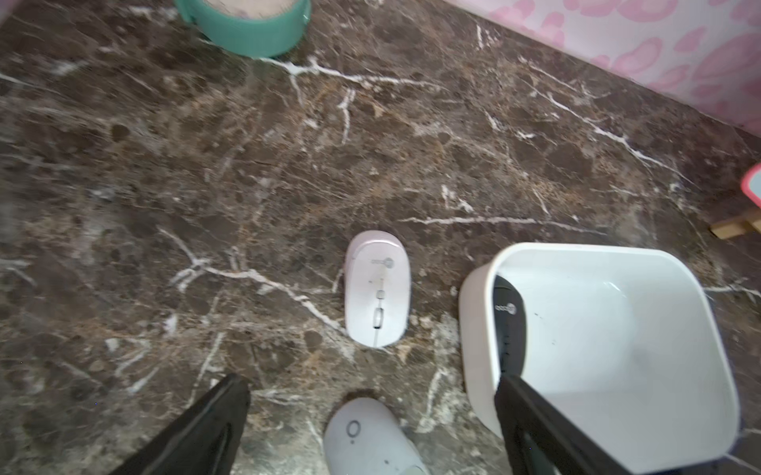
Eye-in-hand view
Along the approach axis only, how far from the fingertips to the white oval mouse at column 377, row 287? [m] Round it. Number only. 0.12
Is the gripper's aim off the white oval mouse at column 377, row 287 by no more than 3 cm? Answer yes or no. No.
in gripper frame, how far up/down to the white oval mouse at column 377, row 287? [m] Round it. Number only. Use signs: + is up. -0.05
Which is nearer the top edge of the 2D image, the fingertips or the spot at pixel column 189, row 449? The fingertips.
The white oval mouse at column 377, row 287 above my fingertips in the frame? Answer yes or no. Yes.
